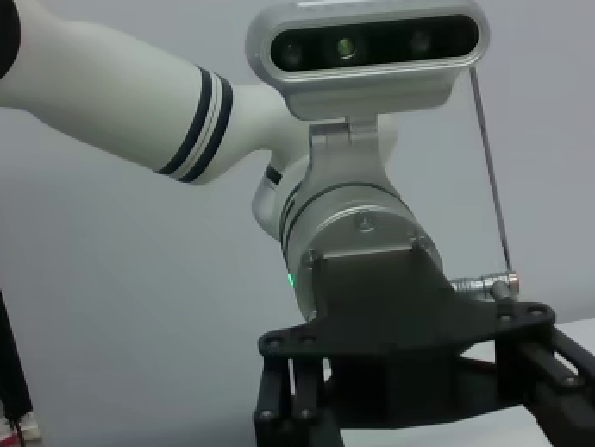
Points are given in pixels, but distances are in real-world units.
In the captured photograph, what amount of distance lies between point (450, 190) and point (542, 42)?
136mm

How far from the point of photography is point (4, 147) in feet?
2.797

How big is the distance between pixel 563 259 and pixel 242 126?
39.8cm

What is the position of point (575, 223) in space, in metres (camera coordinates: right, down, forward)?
(0.227, 0.000, 0.854)

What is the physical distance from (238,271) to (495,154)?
23.1cm

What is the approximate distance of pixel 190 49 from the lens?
0.830 m

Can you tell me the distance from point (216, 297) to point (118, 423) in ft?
0.457

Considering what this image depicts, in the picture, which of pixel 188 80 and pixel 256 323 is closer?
pixel 188 80

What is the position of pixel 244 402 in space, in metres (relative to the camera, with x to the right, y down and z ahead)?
(-0.046, 0.153, 0.887)

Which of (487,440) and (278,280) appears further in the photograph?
(278,280)

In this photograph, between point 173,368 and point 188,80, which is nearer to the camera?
point 188,80

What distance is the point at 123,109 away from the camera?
51.0 centimetres

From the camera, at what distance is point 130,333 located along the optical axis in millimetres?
878

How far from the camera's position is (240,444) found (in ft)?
2.927

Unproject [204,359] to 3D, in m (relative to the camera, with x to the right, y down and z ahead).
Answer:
(-0.079, 0.115, 0.881)

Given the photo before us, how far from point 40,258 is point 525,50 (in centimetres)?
42.8

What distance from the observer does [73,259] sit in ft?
2.847

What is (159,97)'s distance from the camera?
52.0 cm

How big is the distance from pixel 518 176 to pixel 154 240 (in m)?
0.303

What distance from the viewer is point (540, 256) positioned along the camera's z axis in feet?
2.818

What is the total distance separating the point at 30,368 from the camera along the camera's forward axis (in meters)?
0.883
